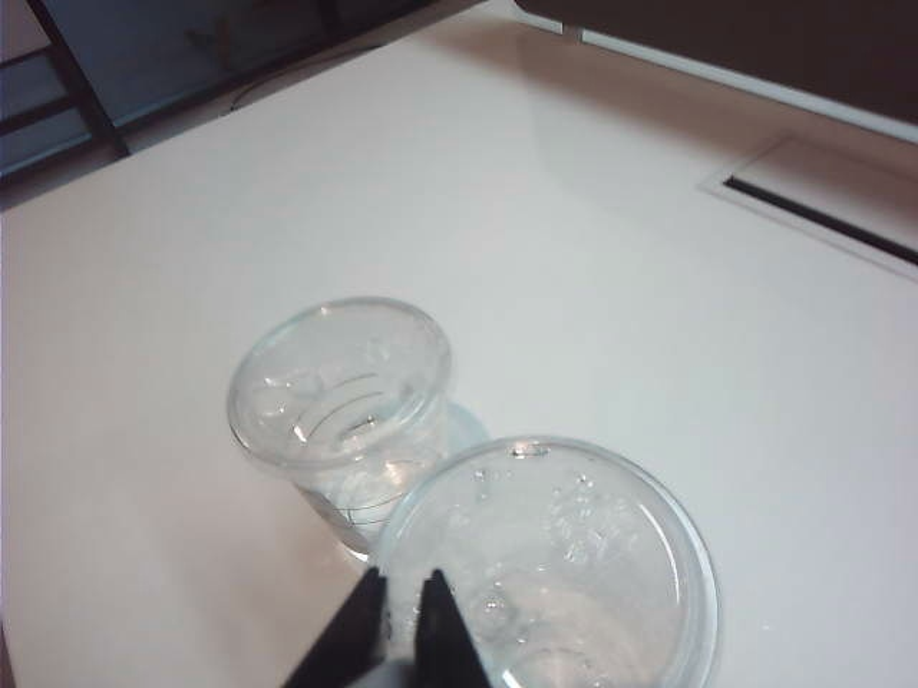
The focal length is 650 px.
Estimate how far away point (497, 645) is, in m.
0.168
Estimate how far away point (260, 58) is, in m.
2.823
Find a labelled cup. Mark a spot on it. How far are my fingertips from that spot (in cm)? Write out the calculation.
Where the fingertips would meet: at (406, 595), depth ≈ 9.6 cm
Labelled cup: at (336, 400), depth ≈ 26.5 cm
Forward = object depth - fingertip depth = 26.5 - 9.6 = 16.9 cm
Right of the fingertips ≈ -4.4 cm
Down from the fingertips ≈ -1.3 cm
Distance = √(forward² + right² + down²) = √(16.9² + (-4.4)² + (-1.3)²) = 17.5 cm
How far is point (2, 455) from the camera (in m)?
0.445
